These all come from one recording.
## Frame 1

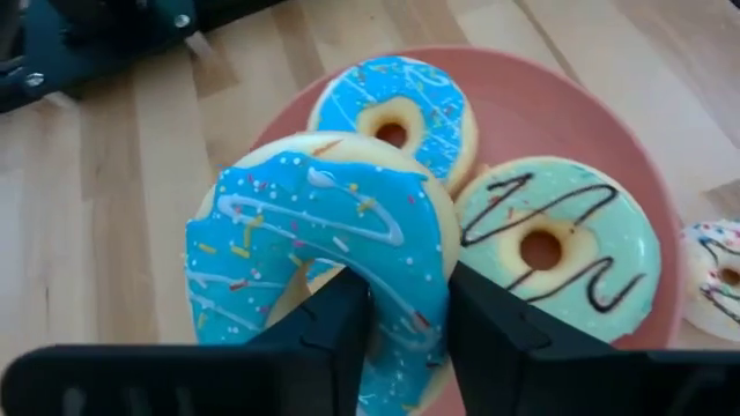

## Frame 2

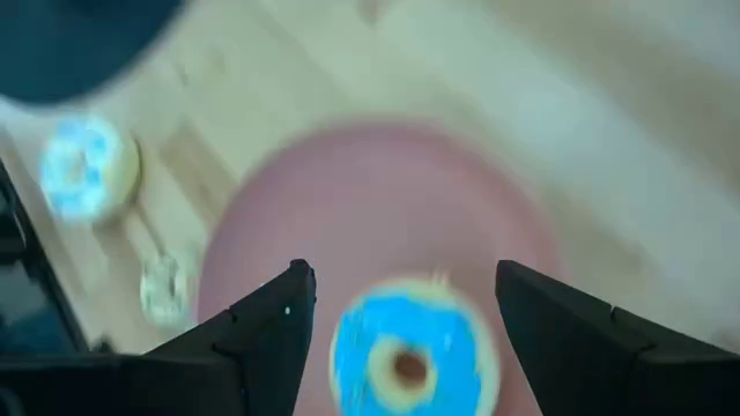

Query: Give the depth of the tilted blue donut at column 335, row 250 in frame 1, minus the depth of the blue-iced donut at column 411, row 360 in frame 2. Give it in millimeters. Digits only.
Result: -70
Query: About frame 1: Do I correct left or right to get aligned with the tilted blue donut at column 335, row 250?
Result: left
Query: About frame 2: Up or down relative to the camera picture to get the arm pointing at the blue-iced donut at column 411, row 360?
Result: down
